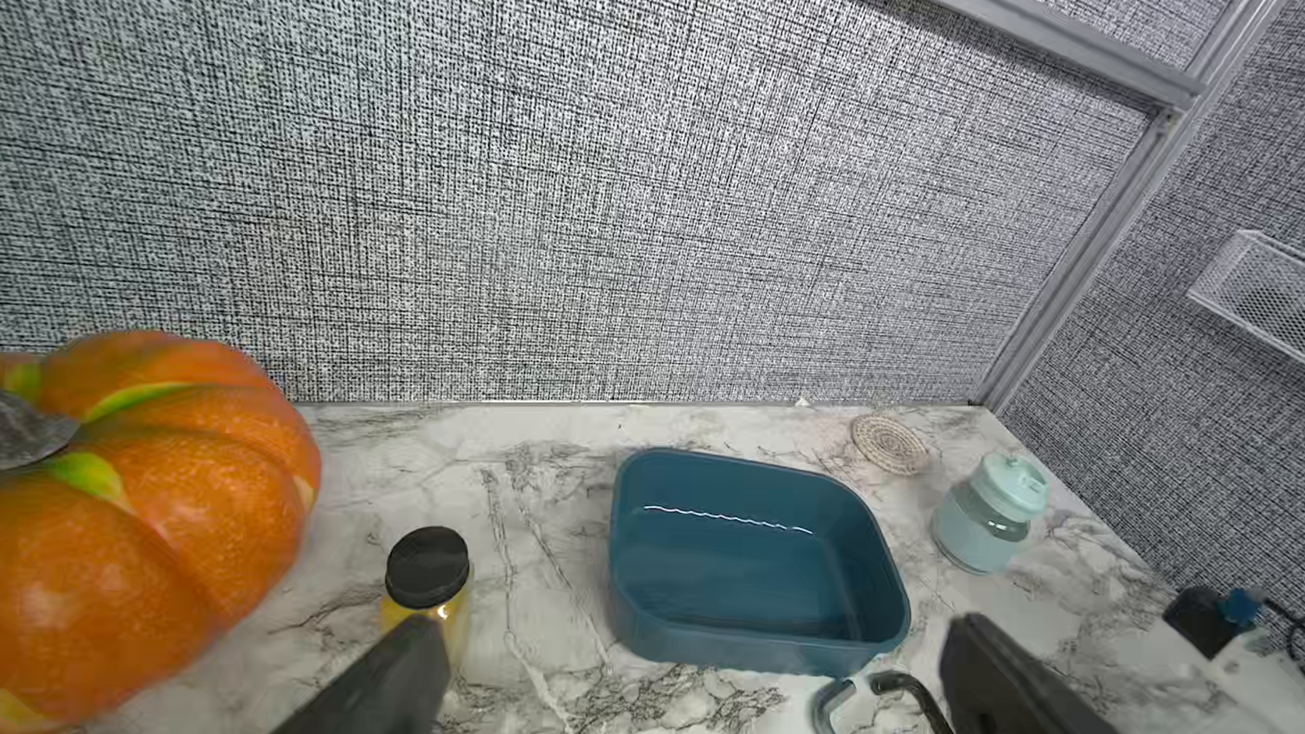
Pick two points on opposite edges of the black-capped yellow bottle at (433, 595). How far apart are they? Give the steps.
True size ≈ 4.4 cm
Edges: (385, 591), (468, 598)
Size in the image = sqrt((468 - 385)^2 + (598 - 591)^2) = 83 px
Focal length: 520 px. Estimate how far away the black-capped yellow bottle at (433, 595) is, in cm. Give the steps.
Depth = focal length * true size / size in the image = 520 * 4.4 / 83 = 27.6 cm
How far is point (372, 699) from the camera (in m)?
0.075
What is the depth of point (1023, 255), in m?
0.754
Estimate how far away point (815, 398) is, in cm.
76.0
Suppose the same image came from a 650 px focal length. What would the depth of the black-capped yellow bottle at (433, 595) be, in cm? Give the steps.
Depth = focal length * true size / size in the image = 650 * 4.4 / 83 = 34.5 cm
